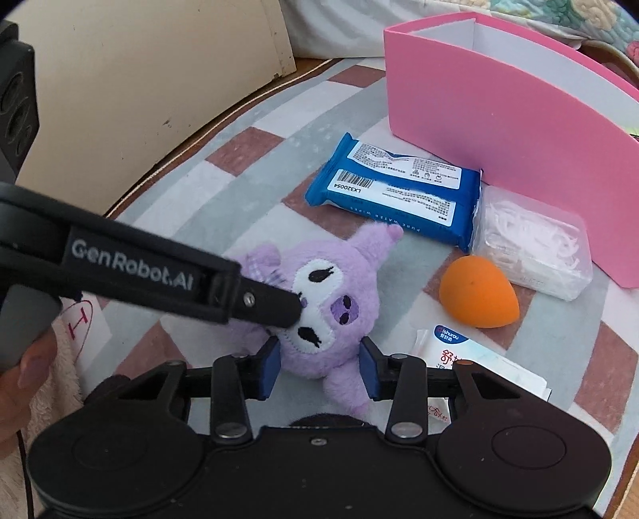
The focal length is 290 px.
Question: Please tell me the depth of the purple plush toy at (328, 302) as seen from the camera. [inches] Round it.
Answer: 6

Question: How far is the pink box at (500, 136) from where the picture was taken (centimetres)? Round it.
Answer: 17

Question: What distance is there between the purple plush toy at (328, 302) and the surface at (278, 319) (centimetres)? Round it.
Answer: 3

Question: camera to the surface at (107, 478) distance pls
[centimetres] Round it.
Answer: 4

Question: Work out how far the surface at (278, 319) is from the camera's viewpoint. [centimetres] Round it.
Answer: 12

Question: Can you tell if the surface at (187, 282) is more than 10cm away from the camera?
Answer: no

